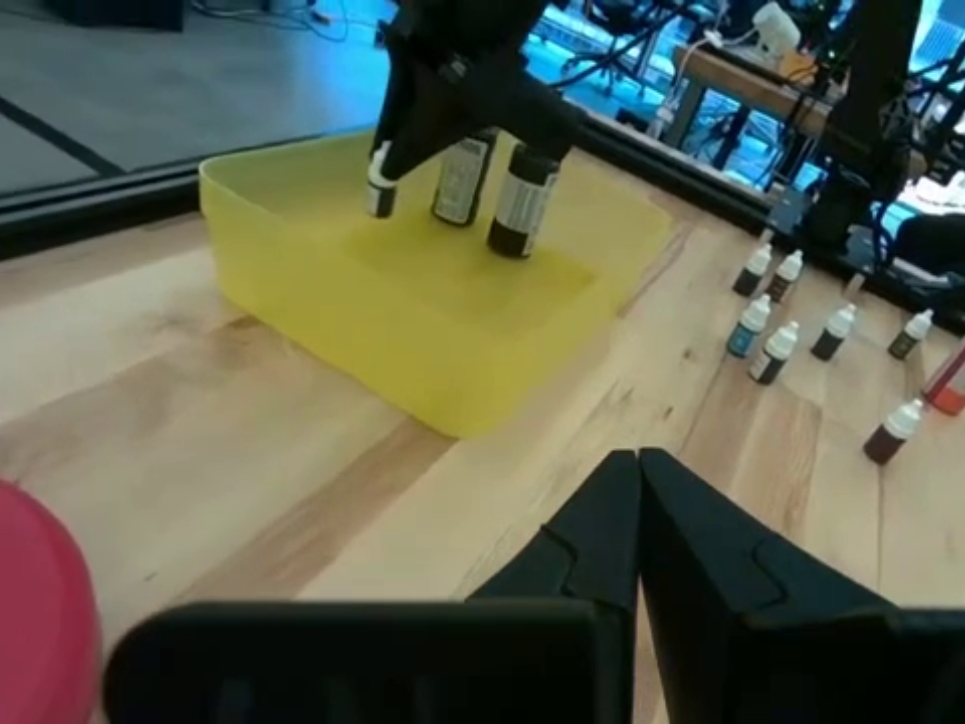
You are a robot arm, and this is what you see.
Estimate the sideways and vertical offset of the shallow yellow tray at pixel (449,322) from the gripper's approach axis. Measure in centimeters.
Left by 6.9 cm; down by 2.3 cm
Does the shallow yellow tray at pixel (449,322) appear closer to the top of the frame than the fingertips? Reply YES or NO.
YES
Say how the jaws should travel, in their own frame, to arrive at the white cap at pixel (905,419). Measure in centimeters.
Right by 19.7 cm; down by 11.8 cm; forward by 28.5 cm
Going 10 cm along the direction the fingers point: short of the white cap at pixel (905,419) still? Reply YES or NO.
YES
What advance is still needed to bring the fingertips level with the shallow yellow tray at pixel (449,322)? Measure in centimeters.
17.9 cm
